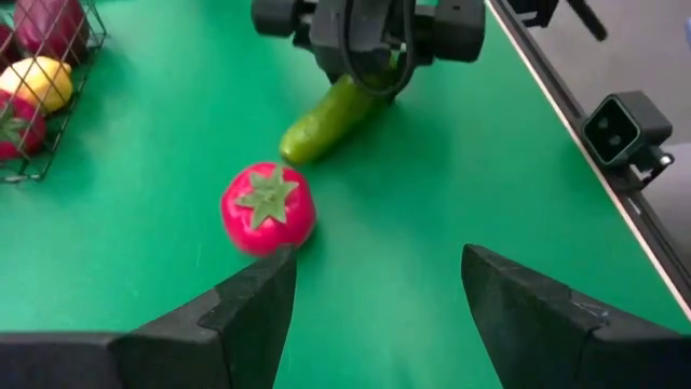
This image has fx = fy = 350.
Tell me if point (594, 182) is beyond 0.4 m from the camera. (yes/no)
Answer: no
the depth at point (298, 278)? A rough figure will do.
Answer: 0.27 m
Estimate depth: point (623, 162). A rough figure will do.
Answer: 0.28 m
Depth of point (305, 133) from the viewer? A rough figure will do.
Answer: 0.30 m
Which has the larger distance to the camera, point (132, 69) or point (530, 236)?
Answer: point (132, 69)
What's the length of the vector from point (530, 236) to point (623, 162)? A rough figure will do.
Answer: 0.10 m
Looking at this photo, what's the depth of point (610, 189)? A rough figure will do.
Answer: 0.29 m
